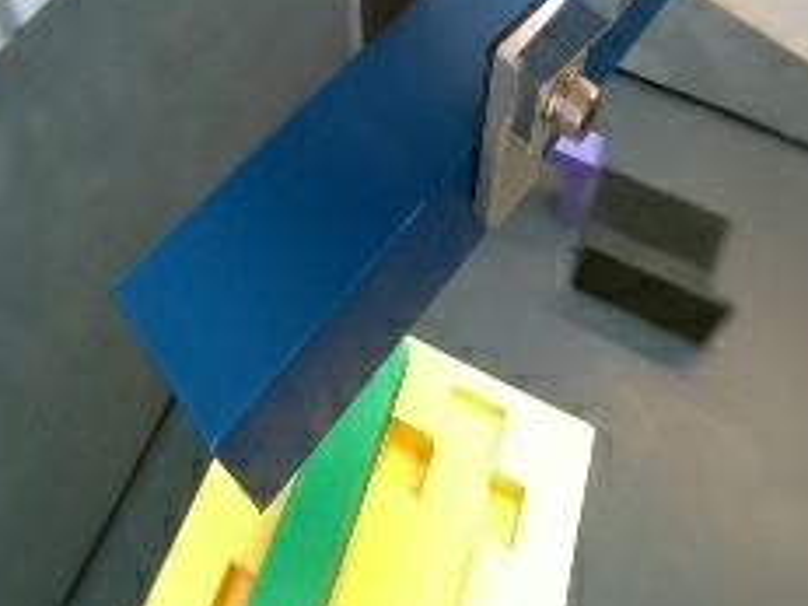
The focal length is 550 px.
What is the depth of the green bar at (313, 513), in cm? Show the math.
Real size ≈ 3.9 cm
Edges: (288, 503), (353, 529)
Apparent size = √((353 − 288)² + (529 − 503)²) = 70 px
Depth = focal length × real size / apparent size = 550 × 3.9 / 70 = 30.6 cm
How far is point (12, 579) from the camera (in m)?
0.338
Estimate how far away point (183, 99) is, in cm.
45.2
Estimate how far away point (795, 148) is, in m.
0.570
